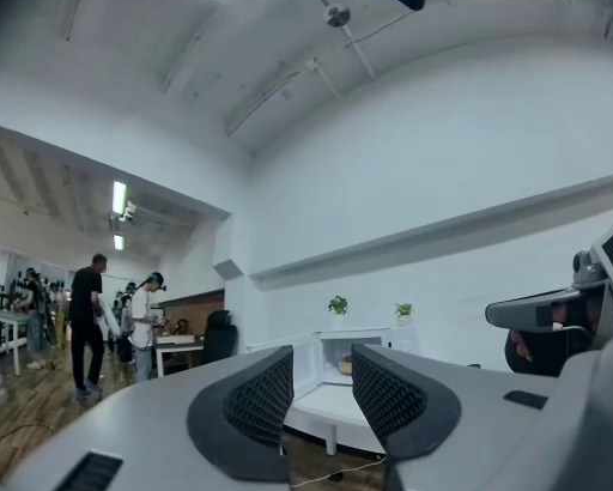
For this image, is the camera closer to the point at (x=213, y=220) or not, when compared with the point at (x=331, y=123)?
No.
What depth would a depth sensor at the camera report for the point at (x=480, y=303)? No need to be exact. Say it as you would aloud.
Sixty-seven centimetres.
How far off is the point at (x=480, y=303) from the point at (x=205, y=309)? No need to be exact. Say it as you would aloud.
Three hundred thirty-five centimetres.
